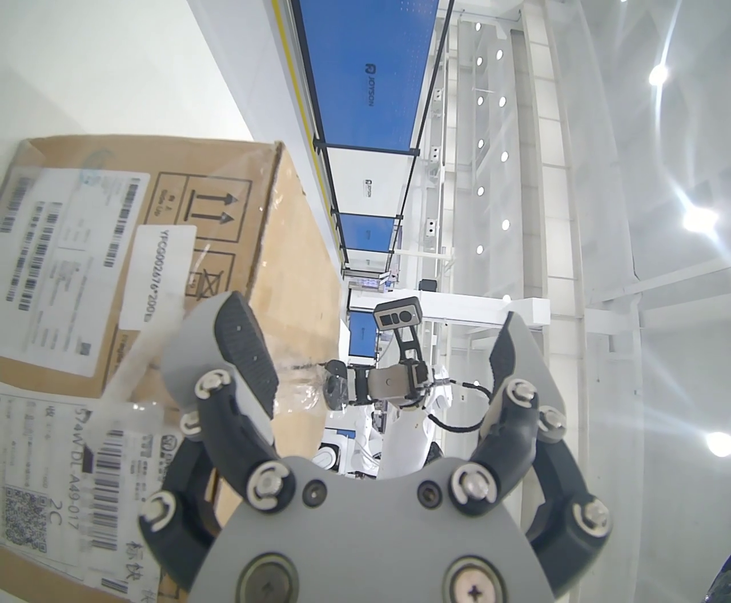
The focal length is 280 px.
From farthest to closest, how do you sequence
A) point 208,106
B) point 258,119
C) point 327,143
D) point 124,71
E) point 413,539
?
point 327,143, point 258,119, point 208,106, point 124,71, point 413,539

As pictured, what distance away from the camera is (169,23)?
0.229m

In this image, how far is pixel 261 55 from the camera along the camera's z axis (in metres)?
1.583

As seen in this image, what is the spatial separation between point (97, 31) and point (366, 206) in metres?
4.074

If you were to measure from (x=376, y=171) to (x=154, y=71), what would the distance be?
3349 mm

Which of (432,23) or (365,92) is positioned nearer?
(432,23)

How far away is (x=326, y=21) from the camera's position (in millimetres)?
1781

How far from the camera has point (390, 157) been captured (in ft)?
9.956

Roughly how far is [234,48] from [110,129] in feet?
5.576

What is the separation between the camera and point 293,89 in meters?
2.127

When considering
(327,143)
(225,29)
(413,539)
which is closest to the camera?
(413,539)

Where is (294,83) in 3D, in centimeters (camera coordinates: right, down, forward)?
(-63.8, -175.3, 212.5)

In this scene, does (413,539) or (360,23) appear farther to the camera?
(360,23)

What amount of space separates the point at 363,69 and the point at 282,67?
0.634 metres

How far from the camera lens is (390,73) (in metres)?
2.112

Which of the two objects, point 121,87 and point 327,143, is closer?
point 121,87

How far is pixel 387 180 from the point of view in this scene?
3422mm

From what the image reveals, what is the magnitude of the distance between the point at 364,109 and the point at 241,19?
1333 millimetres

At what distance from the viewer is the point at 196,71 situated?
11.00 inches

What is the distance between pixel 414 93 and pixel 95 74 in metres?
2.688

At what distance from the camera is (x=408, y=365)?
37.5 centimetres

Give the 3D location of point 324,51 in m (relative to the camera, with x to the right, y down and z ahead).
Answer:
(-0.378, -1.897, 1.984)

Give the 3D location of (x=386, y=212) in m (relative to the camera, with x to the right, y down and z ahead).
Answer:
(0.206, -1.358, 4.164)
